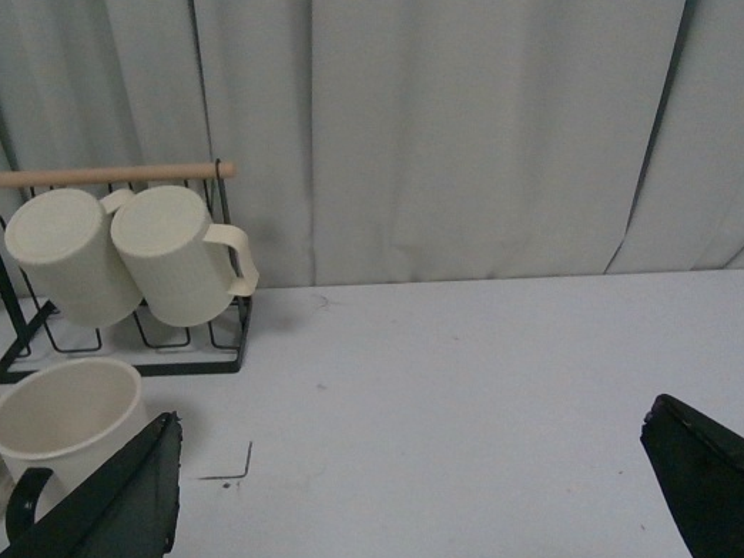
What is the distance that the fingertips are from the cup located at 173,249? 35.2cm
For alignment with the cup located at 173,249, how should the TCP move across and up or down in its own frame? left 13.5cm; down 11.7cm
